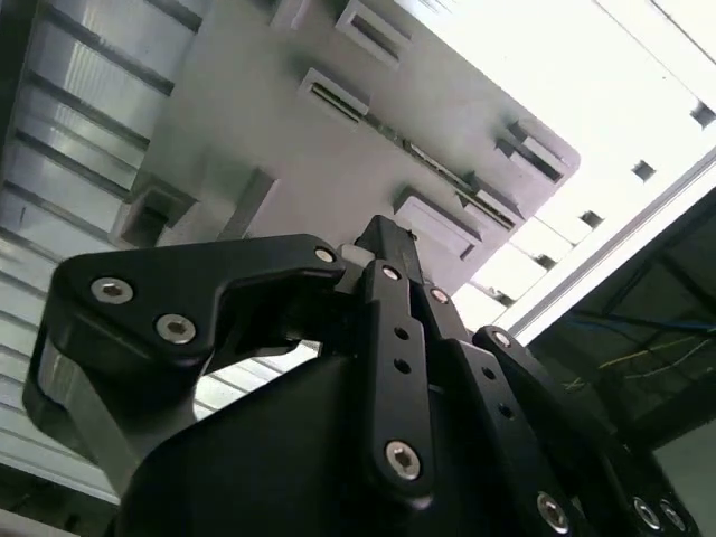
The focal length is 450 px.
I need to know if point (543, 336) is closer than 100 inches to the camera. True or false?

true

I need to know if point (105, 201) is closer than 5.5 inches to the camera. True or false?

false

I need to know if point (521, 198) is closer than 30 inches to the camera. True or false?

true

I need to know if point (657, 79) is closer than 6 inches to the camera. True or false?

false

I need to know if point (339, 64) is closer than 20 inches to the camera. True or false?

true

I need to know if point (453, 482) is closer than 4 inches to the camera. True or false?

true

